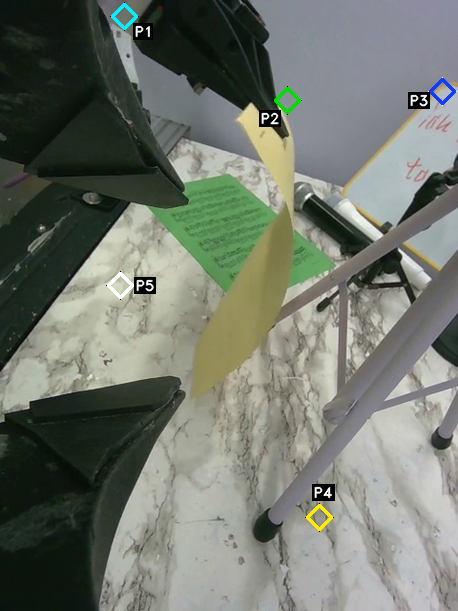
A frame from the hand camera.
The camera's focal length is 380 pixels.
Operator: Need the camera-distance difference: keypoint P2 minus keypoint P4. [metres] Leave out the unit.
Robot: 0.421
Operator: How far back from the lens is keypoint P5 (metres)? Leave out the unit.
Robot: 0.487
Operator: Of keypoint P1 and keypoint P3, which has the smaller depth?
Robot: keypoint P1
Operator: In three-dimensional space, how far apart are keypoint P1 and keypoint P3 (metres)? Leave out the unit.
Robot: 0.663
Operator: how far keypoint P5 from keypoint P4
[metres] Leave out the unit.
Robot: 0.347
